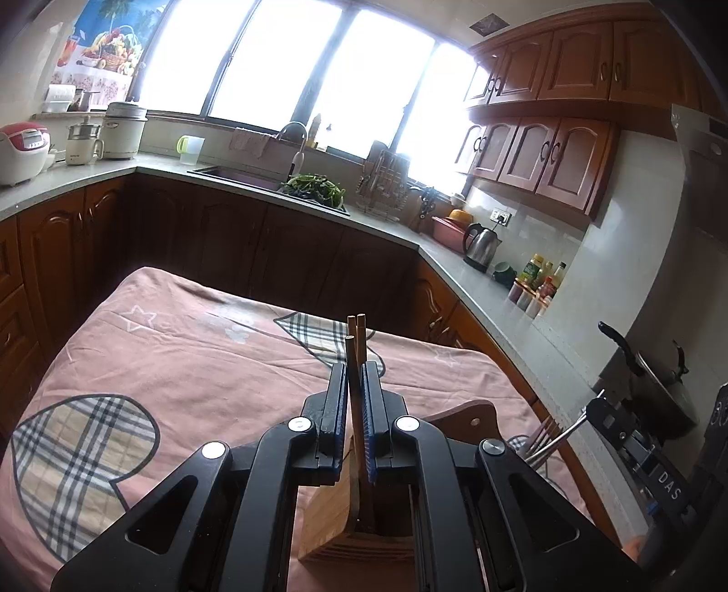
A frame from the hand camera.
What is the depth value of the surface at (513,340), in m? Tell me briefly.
Somewhere near 0.65m.

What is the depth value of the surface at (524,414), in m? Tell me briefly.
Somewhere near 0.45m.

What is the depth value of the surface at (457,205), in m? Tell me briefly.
Somewhere near 1.82m.

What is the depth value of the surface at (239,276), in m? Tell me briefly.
Somewhere near 1.26m.

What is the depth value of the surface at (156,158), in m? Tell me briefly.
Somewhere near 1.17m.

